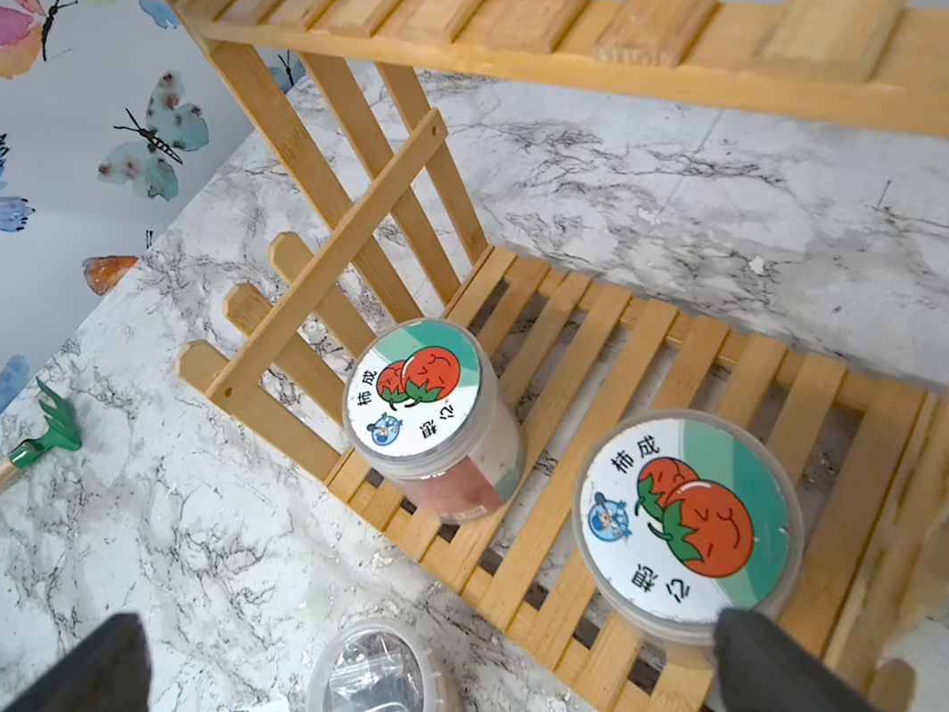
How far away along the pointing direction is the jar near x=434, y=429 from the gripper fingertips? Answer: around 181 mm
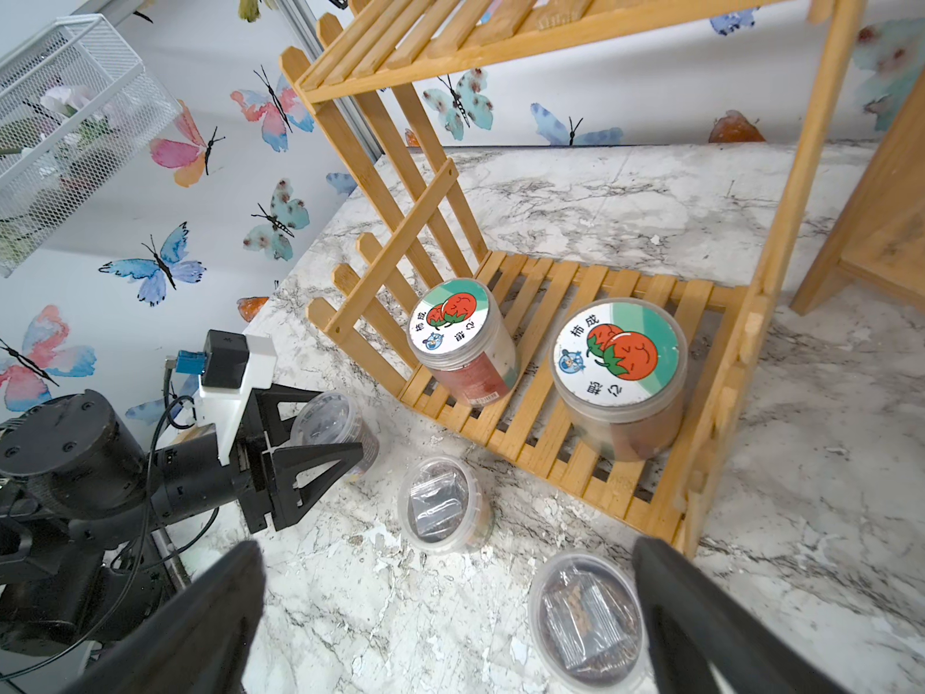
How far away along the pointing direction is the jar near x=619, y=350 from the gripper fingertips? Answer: around 167 mm
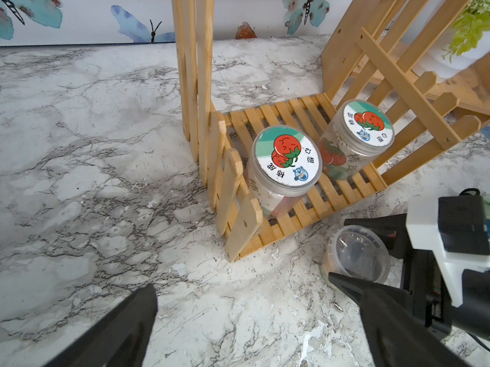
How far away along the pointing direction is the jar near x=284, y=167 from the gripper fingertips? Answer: around 154 mm
